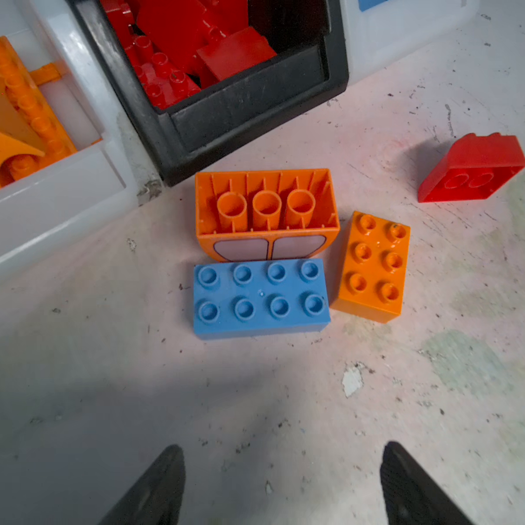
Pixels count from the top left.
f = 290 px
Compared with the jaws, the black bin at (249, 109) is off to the left.
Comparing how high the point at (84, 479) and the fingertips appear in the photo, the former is lower.
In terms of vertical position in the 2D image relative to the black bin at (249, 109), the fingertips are further down.
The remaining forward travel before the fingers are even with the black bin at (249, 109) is 11.0 cm.
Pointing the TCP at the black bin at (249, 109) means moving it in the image up.
